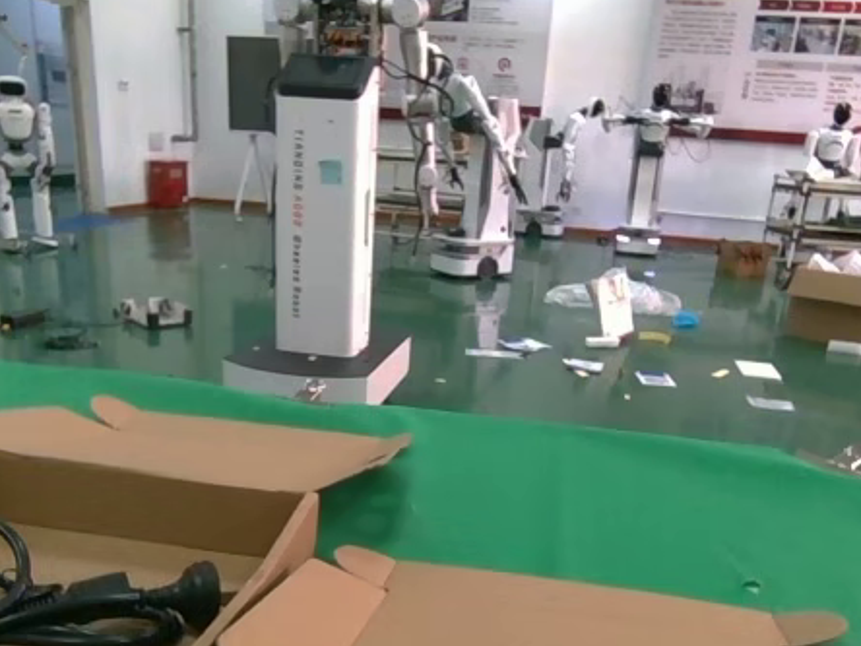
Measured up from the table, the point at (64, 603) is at 3.4 centimetres.
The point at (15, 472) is 3.8 centimetres above the table.
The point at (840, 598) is 0.0 centimetres above the table.
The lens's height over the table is 26.6 centimetres.
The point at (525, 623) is 2.0 centimetres above the table.
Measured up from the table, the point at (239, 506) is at 3.4 centimetres.
